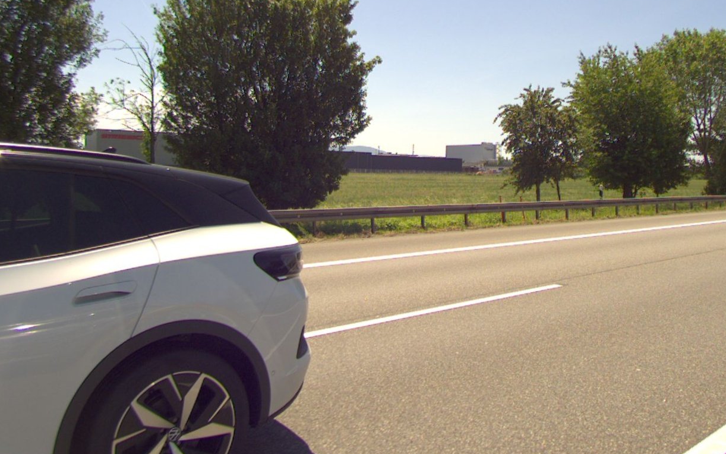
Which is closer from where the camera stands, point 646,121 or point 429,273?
point 429,273

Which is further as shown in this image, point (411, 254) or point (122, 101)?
point (122, 101)

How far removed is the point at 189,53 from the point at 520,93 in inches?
777

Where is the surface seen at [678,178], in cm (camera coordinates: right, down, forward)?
(2163, -317, 3958)

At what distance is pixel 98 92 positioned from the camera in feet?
55.5

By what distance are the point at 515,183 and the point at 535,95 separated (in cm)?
504

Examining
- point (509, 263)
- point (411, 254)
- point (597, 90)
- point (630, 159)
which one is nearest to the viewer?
point (509, 263)

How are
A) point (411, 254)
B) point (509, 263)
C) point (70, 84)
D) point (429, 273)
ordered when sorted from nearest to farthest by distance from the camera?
1. point (429, 273)
2. point (509, 263)
3. point (411, 254)
4. point (70, 84)

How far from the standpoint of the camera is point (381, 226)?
19.3 metres

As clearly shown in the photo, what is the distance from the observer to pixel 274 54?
2125cm

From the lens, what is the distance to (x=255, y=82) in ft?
63.3

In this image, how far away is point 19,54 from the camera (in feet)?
47.0

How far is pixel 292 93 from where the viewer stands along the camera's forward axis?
19352 mm

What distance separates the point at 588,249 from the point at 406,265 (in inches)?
178

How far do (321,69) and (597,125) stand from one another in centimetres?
2396

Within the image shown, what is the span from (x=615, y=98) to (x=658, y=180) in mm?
8839

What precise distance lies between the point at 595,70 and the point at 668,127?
7094mm

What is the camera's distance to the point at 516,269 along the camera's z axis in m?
9.73

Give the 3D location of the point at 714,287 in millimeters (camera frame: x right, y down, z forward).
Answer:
(4791, 800, 7974)

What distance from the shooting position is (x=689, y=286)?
8.14 m

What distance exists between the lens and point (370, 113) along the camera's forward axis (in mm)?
22506

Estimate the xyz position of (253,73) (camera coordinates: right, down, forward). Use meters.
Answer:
(-3.80, -5.16, 20.42)

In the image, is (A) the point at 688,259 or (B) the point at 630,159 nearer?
(A) the point at 688,259
